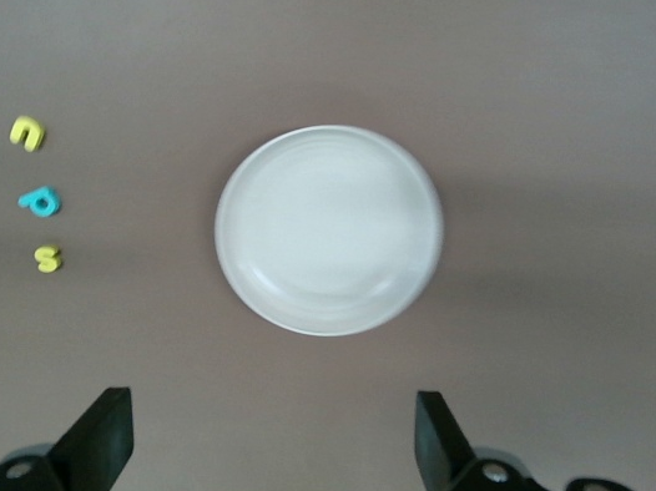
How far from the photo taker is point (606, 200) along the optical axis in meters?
0.456

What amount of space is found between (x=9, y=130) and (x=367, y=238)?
13.42 inches

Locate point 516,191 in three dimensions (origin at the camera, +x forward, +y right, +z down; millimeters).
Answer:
(450, 174, -51)

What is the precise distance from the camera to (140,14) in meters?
0.390

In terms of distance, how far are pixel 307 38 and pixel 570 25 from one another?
0.729 ft

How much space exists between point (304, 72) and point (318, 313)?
0.225m

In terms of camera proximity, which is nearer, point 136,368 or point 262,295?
point 262,295

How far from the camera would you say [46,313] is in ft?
1.575

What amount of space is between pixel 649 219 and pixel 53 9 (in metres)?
0.568

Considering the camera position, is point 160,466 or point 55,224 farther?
point 160,466

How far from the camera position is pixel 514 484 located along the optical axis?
0.343 feet

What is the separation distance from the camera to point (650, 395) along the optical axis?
20.81 inches

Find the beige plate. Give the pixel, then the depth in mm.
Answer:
(329, 231), 452 mm

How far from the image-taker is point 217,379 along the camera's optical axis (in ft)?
1.674

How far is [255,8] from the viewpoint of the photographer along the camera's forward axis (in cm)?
39.2

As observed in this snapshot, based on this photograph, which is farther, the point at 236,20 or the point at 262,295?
the point at 262,295

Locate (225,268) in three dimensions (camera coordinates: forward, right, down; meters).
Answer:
(0.446, -0.096, 0.021)

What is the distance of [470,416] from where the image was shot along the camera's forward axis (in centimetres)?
53.2
